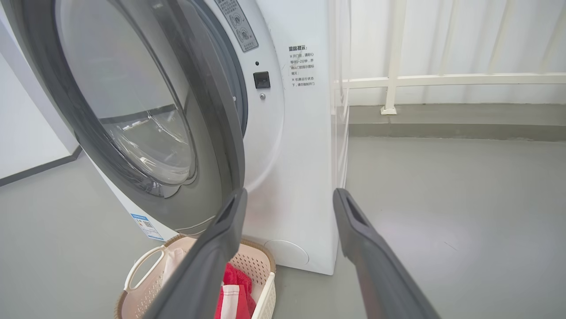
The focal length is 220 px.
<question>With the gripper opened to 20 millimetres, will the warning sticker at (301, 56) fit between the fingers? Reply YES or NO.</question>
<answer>NO</answer>
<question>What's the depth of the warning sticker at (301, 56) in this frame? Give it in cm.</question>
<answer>Approximately 27 centimetres.</answer>
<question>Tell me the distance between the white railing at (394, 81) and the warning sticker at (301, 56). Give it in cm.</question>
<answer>About 107 centimetres apart.</answer>
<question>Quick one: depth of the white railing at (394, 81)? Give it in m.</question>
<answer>I'd estimate 1.12 metres.</answer>
